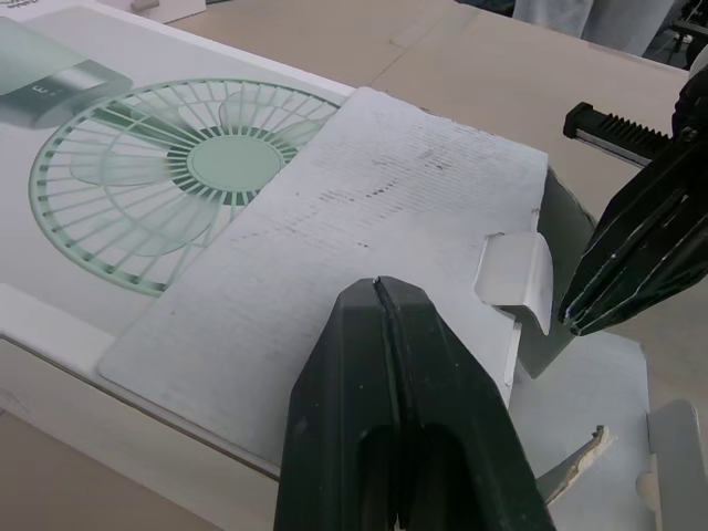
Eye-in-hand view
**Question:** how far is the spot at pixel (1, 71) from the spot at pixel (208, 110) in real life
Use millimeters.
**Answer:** 75 mm

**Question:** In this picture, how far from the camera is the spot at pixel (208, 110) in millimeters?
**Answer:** 155 mm

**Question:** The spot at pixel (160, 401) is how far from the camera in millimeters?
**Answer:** 81 mm

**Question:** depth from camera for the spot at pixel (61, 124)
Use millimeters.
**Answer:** 136 mm

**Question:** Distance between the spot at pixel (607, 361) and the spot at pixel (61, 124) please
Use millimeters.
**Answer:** 244 mm

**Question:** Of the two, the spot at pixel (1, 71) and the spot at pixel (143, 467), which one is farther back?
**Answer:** the spot at pixel (1, 71)

